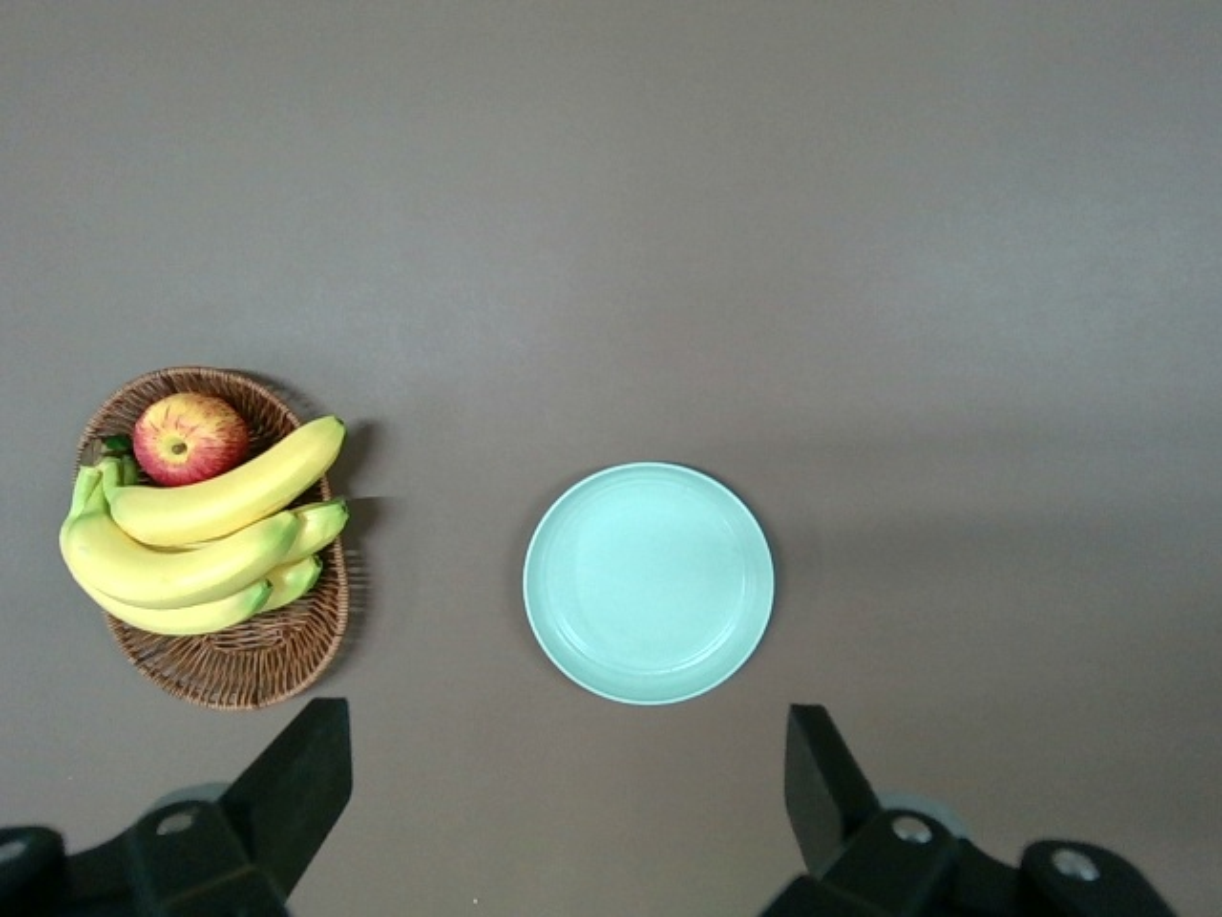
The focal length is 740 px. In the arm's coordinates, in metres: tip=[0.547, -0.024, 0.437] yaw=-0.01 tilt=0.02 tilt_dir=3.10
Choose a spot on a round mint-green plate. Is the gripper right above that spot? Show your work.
Round mint-green plate: pixel (646, 581)
Where the gripper would land: (618, 497)
Offset right in the image ≈ 0.022 m
Offset up in the image ≈ -0.071 m
Image right, in the arm's axes = (cos(yaw), sin(yaw)) = (cos(-0.01), sin(-0.01)) = (1.000, -0.010)
Image up, in the arm's axes = (-sin(yaw), cos(yaw)) = (0.010, 1.000)
Move = offset right × image right + offset up × image up = 0.022 × (1.000, -0.010) + (-0.071) × (0.010, 1.000) = (0.021, -0.071) m
New position = tip + move = (0.547, -0.024) + (0.021, -0.071) = (0.568, -0.095) m
Length of the move = √(0.021² + (-0.071)²) = 0.074 m
Lined up (within 0.02 m)? 0.074 ≥ 0.02, so no
